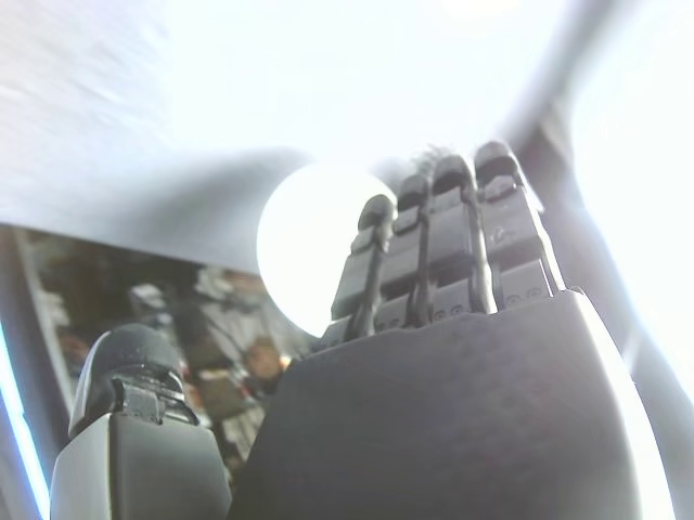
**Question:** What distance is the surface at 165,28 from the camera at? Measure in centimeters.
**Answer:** 18 centimeters

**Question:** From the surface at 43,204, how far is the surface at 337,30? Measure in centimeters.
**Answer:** 27 centimeters

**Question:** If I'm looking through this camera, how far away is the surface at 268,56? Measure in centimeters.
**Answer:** 22 centimeters

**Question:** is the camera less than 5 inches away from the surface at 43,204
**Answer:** no

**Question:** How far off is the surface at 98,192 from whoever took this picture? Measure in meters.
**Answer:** 0.28 meters

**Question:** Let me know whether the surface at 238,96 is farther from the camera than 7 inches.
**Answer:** yes

